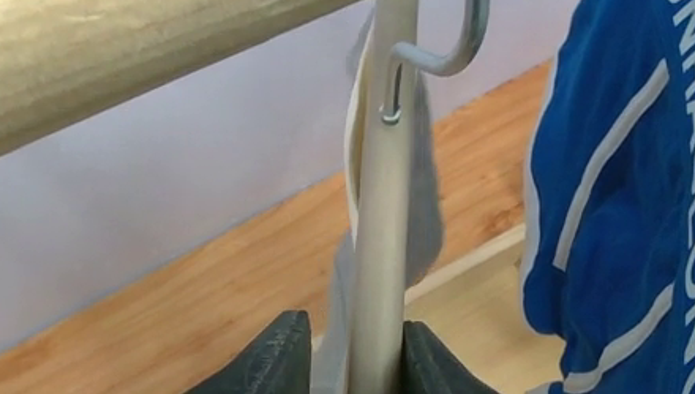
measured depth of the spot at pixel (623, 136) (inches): 11.1
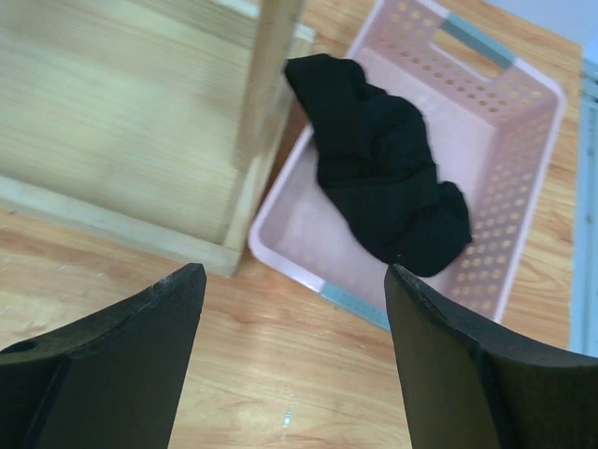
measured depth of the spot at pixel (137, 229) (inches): 11.7
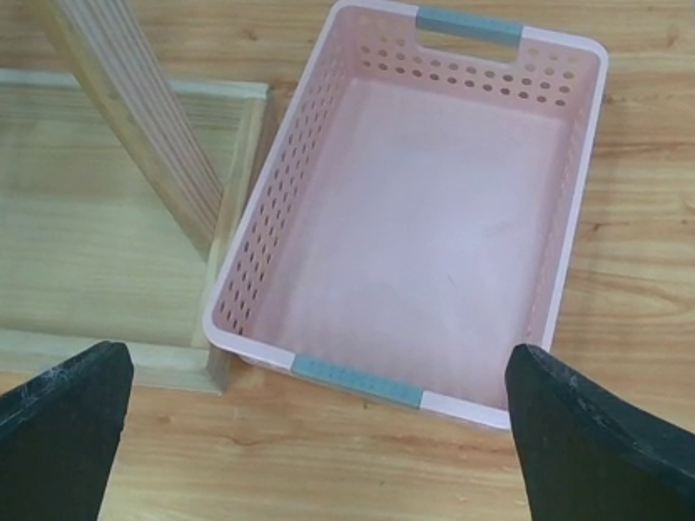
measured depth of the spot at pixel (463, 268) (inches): 21.3
